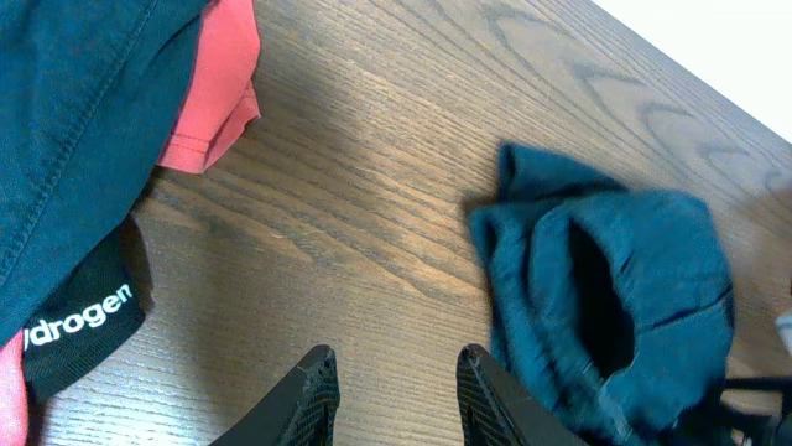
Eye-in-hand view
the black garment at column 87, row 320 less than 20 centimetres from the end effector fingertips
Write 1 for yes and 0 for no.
1
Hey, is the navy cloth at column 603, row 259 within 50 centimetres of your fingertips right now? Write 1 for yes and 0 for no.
1
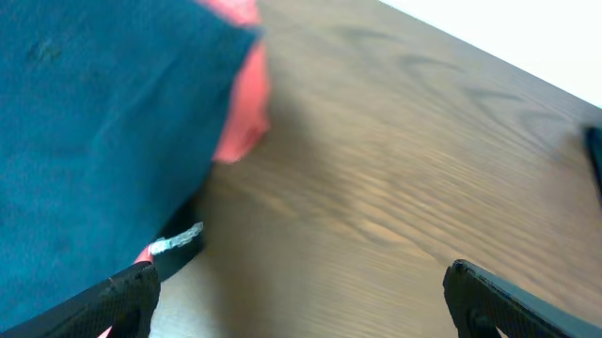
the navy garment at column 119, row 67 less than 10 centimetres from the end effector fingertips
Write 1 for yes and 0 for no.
0
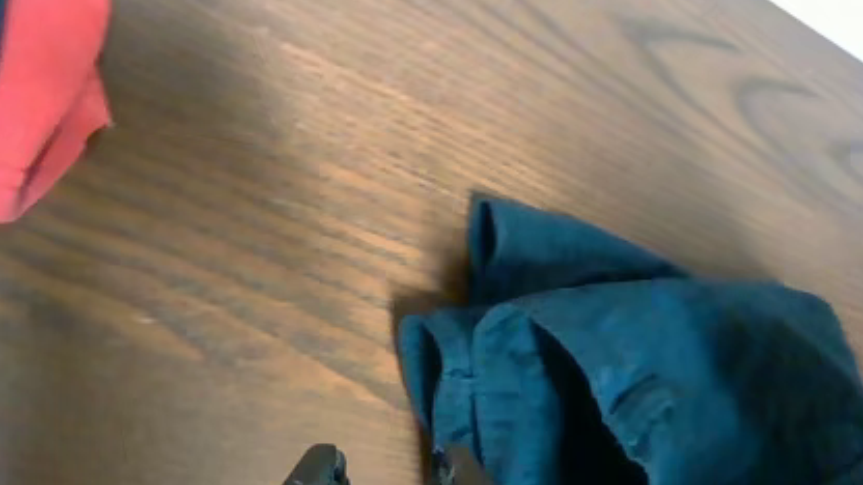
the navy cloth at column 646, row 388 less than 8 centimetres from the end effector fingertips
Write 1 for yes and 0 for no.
0
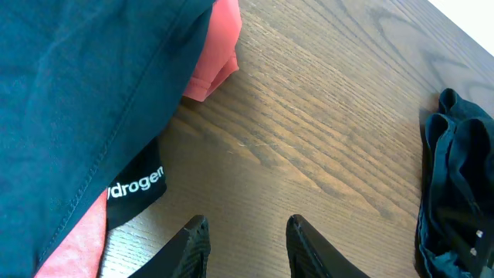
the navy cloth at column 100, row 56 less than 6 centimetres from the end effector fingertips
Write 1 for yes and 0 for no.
0
